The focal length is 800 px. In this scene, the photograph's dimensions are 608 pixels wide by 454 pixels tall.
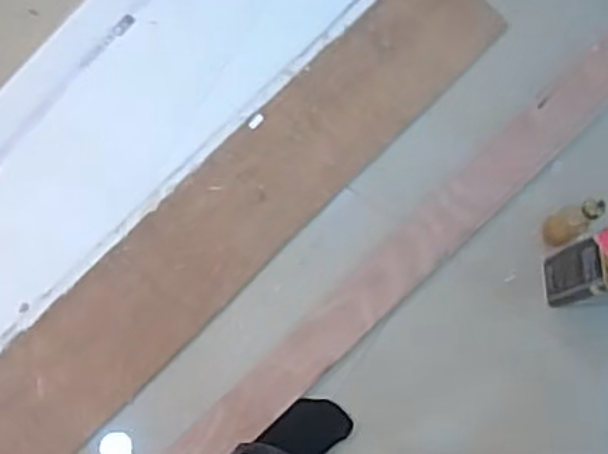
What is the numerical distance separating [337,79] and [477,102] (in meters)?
0.24

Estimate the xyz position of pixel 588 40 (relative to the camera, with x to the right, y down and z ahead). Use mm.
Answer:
(494, -320, 1391)

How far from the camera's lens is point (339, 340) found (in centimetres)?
126.8

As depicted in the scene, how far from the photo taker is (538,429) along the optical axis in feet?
4.02

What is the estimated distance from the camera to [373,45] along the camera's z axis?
1371 mm

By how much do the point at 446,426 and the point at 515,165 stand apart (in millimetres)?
436

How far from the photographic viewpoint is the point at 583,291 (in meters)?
1.13

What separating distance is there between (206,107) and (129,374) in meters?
0.45

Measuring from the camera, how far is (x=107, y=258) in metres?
1.29

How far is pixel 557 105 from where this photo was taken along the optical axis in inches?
53.22

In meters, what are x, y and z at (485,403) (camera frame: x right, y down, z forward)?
(0.289, 0.281, 1.237)

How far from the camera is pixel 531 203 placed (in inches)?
50.74

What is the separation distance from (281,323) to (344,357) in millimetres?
115

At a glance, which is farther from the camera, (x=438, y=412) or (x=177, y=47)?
(x=177, y=47)

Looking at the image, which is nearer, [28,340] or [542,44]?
[28,340]

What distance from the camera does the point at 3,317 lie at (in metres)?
1.26

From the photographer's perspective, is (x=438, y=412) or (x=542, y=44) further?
(x=542, y=44)

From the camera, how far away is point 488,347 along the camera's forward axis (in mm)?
1251

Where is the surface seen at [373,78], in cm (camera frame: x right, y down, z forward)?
(11.8, -24.5, 135.8)

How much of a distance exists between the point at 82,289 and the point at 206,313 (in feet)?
0.64

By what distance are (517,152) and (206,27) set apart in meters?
0.55
